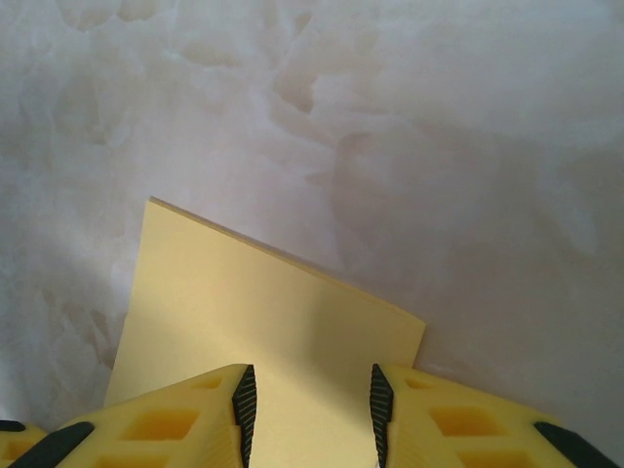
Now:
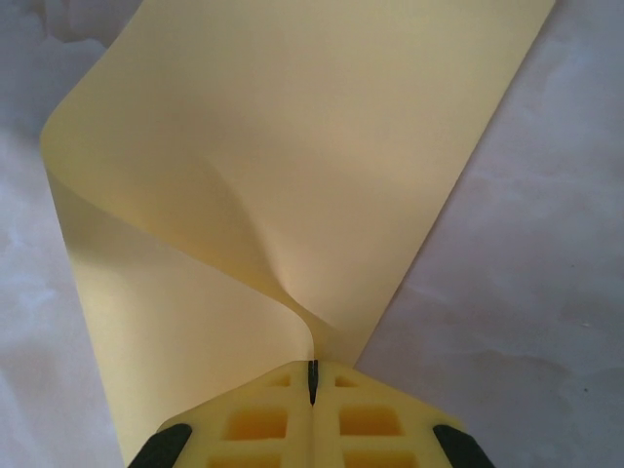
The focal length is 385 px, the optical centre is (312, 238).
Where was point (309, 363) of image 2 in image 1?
on the gripper
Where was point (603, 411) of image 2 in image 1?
out of view
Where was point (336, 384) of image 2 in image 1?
on the gripper
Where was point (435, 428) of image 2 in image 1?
on the gripper
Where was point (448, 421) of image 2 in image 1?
on the gripper
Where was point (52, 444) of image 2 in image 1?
out of view
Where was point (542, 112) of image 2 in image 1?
out of view
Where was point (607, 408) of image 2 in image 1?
out of view
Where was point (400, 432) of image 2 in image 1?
on the gripper
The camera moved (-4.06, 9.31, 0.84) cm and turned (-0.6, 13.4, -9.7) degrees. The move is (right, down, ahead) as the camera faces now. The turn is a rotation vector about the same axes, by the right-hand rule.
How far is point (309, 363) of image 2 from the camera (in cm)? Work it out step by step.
Same point in image 1: it moves with the camera, so can't triangulate
Depth by eye ~ 8.8 cm
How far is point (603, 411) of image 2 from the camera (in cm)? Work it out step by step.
Same point in image 1: out of view, so can't triangulate
Depth by eye ~ 7.9 cm
